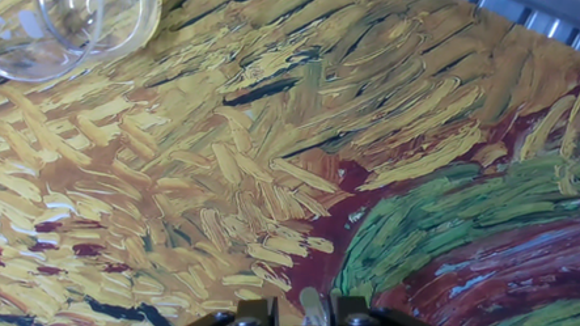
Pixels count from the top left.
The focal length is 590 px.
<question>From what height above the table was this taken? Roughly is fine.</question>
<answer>The lens's height over the table is 46 cm.</answer>
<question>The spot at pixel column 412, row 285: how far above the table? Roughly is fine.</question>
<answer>The spot at pixel column 412, row 285 is 0 cm above the table.</answer>
